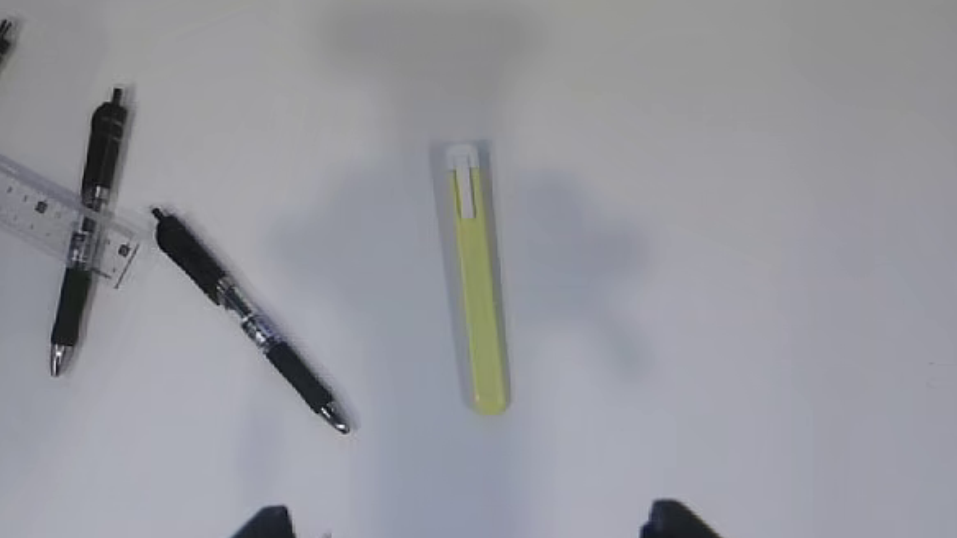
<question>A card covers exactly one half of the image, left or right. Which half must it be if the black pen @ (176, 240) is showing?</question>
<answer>Right</answer>
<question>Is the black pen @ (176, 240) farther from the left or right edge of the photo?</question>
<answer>Right</answer>
